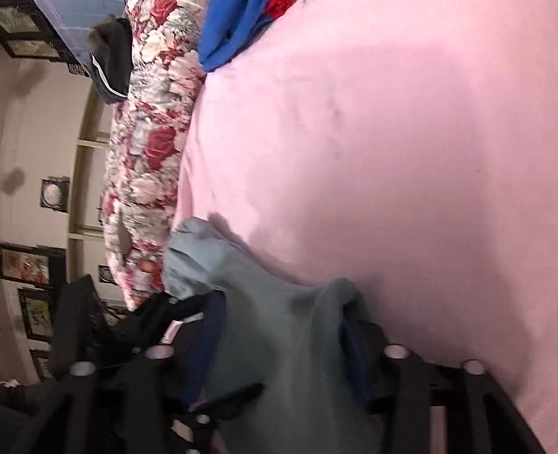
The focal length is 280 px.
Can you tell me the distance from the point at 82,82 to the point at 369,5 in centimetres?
276.7

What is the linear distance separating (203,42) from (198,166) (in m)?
0.18

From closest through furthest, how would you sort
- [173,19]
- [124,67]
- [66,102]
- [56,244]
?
[173,19], [124,67], [66,102], [56,244]

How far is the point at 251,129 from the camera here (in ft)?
0.79

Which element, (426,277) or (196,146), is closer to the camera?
(426,277)

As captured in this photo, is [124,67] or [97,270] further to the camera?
[97,270]

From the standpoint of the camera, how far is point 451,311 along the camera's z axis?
81 mm

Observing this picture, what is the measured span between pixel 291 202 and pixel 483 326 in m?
0.13

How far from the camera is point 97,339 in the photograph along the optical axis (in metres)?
0.15

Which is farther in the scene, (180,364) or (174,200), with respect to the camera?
(174,200)

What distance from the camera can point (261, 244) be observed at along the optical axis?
206mm

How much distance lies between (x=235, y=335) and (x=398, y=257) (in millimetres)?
132

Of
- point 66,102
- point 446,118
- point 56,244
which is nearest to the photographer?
point 446,118

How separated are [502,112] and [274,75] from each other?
191mm

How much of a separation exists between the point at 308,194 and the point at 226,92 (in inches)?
9.32

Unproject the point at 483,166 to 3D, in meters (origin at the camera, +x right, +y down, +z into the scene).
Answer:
(0.070, -0.021, 0.074)

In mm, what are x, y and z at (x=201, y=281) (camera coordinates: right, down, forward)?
(-74, 52, 251)

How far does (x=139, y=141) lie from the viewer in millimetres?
439

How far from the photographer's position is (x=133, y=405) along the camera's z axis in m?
0.05

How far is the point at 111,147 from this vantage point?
712 mm

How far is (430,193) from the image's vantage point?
9.4 centimetres

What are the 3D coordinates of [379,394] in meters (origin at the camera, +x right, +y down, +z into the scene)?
(0.028, 0.047, 0.063)

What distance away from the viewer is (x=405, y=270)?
0.10 meters
